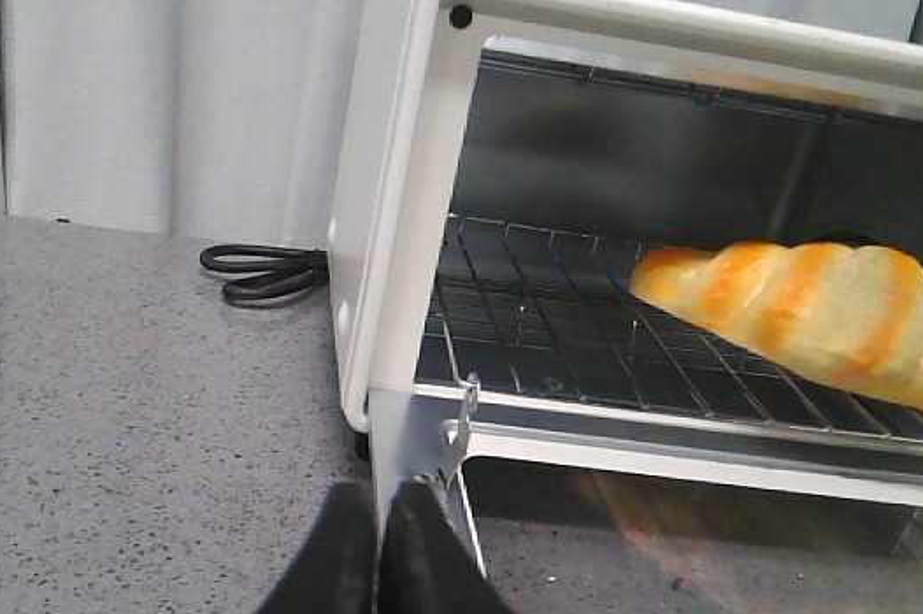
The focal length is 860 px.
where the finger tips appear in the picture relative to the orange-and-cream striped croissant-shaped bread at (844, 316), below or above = Below
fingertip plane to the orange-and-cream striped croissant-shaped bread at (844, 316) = 8in
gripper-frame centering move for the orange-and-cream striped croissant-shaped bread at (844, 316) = Right: 7in, down: 2in
